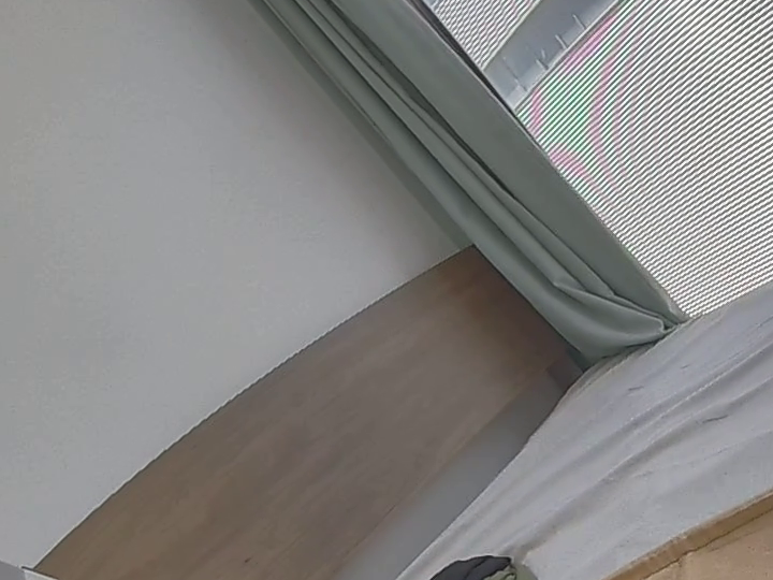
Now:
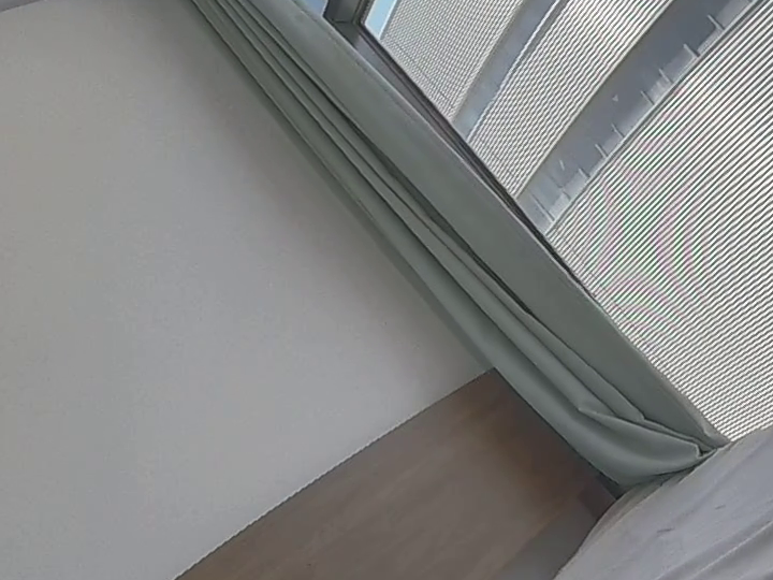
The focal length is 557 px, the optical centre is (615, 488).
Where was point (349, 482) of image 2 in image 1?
[338, 349]
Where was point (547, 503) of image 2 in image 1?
[520, 373]
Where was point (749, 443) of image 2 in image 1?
[710, 318]
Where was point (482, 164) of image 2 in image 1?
[460, 47]
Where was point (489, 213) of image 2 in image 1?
[470, 95]
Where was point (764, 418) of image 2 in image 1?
[723, 296]
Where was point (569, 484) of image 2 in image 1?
[539, 358]
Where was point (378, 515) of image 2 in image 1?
[366, 378]
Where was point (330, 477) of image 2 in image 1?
[320, 344]
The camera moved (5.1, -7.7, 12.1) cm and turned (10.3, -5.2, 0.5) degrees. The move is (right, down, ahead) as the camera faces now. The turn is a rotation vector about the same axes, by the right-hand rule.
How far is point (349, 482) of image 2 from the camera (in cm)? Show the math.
Same point in image 1: (338, 349)
Lens distortion: too large to triangulate
Estimated depth ≈ 109.5 cm
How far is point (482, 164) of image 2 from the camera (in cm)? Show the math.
Same point in image 1: (460, 47)
Lens distortion: too large to triangulate
Estimated depth ≈ 126.4 cm
